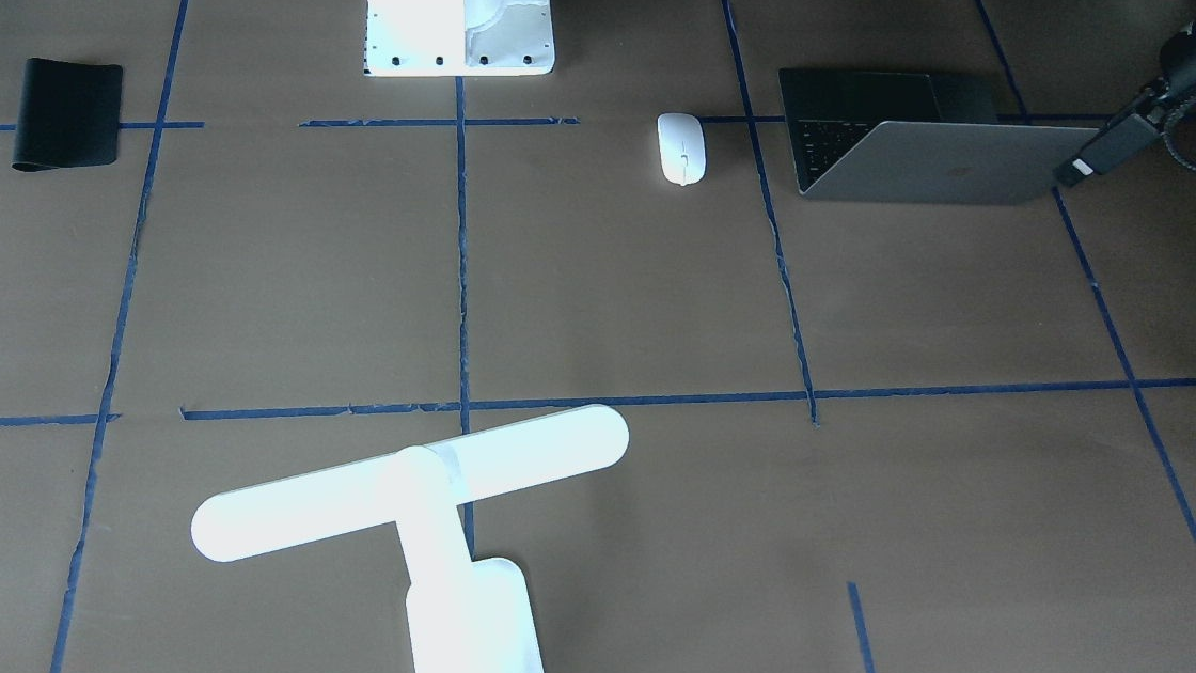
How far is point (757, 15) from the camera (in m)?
1.10
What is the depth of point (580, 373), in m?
0.85
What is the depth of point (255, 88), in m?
1.01
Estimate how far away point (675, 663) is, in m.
0.73
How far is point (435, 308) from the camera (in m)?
0.88
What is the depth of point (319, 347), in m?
0.85
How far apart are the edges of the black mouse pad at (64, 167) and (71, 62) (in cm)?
15.9
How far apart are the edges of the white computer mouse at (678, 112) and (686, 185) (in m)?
0.11
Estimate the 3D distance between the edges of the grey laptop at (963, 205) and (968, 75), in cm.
23.1
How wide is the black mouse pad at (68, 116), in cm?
12.8
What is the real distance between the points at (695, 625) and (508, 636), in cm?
19.3
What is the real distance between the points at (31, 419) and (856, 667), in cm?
91.0
